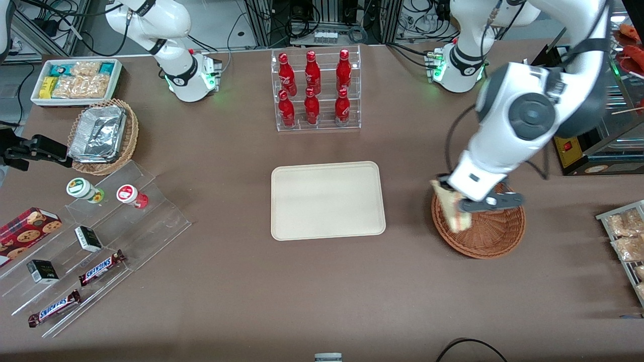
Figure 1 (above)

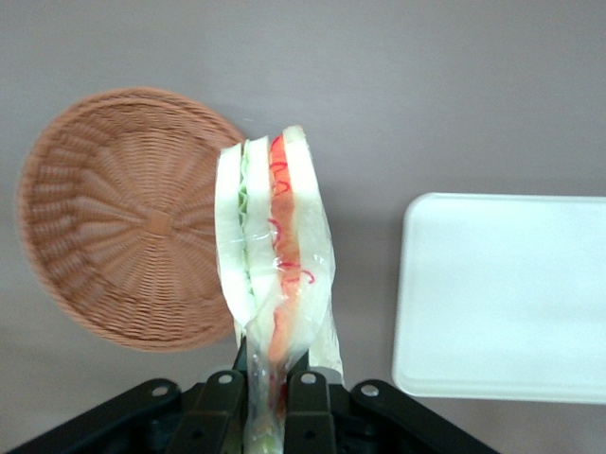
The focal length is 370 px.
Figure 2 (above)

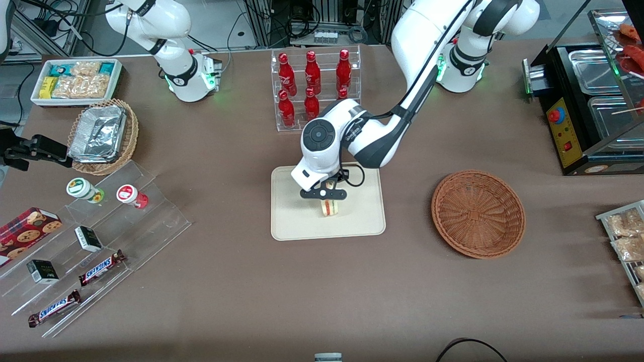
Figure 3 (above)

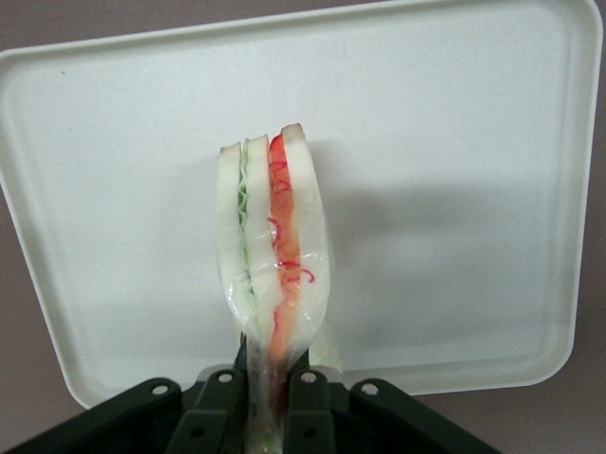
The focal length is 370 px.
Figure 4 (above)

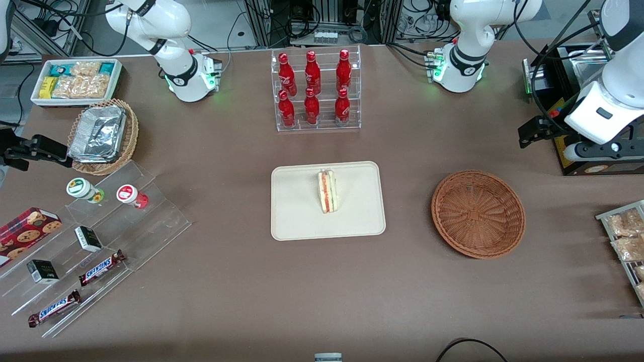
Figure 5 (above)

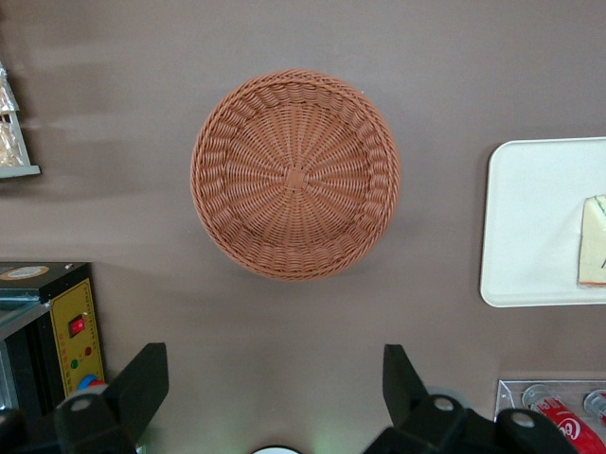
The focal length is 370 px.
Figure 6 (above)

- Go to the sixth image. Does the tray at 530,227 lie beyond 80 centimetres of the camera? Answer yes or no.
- no
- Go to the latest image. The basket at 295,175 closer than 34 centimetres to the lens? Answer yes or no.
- no
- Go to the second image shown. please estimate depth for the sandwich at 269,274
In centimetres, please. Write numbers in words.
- fifteen centimetres
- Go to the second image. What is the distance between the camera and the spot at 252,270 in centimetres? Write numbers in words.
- fifteen centimetres
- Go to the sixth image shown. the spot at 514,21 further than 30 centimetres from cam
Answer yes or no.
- yes
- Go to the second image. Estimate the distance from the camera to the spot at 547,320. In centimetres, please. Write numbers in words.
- forty-six centimetres
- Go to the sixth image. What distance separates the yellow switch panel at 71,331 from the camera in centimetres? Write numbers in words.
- fifty-five centimetres
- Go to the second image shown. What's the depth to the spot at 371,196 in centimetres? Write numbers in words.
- forty-four centimetres
